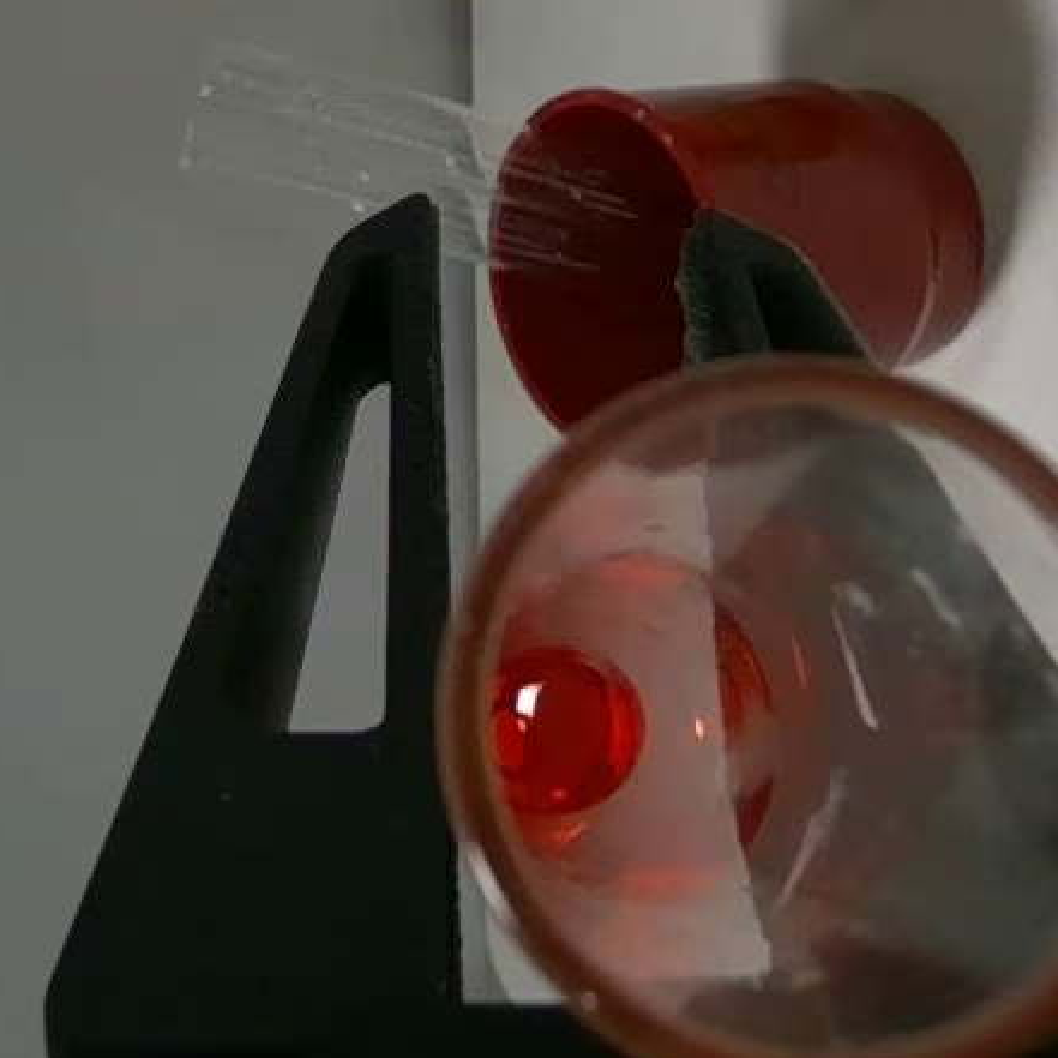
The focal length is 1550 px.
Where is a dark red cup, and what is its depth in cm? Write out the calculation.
Location: (824, 164)
Edges: (491, 273), (972, 184)
Span in pixels = √((972 − 491)² + (273 − 184)²) = 489 px
Physical span ≈ 11.3 cm
Depth = focal length × physical span ÷ span in pixels = 1550 × 11.3 ÷ 489 = 35.8 cm
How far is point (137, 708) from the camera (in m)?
0.505
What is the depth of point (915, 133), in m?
0.358
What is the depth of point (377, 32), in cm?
50.7
